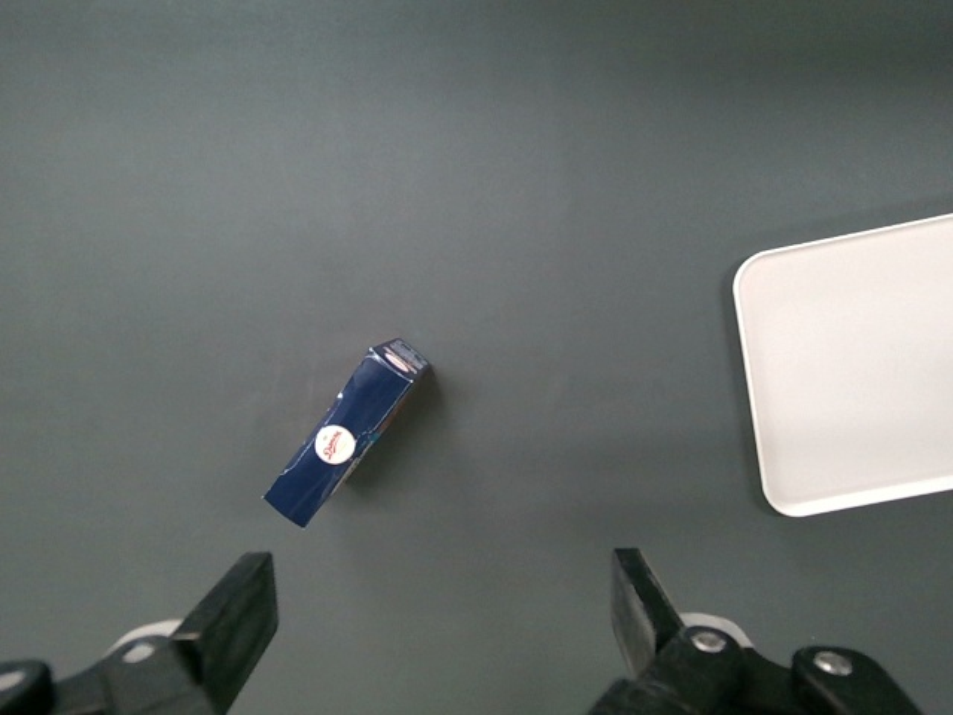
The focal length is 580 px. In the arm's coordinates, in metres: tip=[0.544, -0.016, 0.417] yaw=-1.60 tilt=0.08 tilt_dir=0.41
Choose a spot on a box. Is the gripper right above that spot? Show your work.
Box: pixel (362, 410)
Where the gripper would land: (479, 377)
Error right in the picture ~ -0.089 m
Error up in the picture ~ -0.010 m
Picture right, in the arm's axes = (cos(yaw), sin(yaw)) = (cos(-1.60), sin(-1.60)) = (-0.029, -1.000)
Picture up, in the arm's axes = (-sin(yaw), cos(yaw)) = (1.000, -0.029)
Move = error right * picture right + error up * picture up = -0.089 * (-0.029, -1.000) + (-0.010) * (1.000, -0.029) = (-0.007, 0.089) m
Target = tip + move = (0.544, -0.016) + (-0.007, 0.089) = (0.537, 0.073) m
Distance to move = sqrt((-0.007)**2 + 0.089**2) = 0.089 m
Lined up (within 0.02 m)? 0.089 >= 0.02, so no
